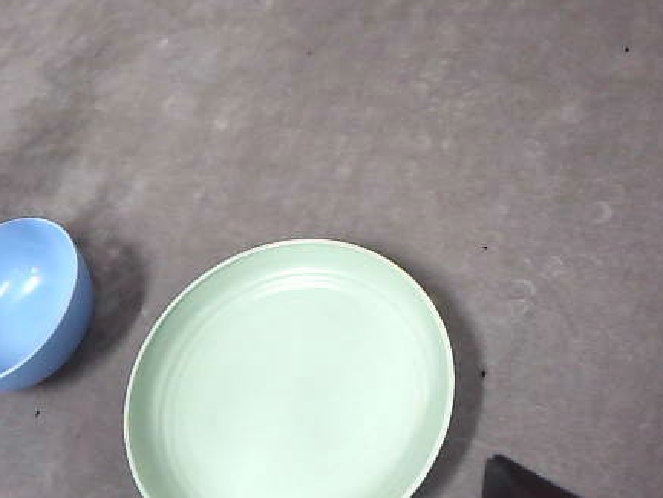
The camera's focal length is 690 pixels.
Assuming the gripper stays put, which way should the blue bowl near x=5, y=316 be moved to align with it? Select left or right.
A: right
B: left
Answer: A
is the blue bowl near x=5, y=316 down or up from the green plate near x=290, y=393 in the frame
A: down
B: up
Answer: B
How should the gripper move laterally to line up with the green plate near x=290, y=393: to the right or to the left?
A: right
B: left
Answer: A
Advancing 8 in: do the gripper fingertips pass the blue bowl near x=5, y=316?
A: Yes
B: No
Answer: B
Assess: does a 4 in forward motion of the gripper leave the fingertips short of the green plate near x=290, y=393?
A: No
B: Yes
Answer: B
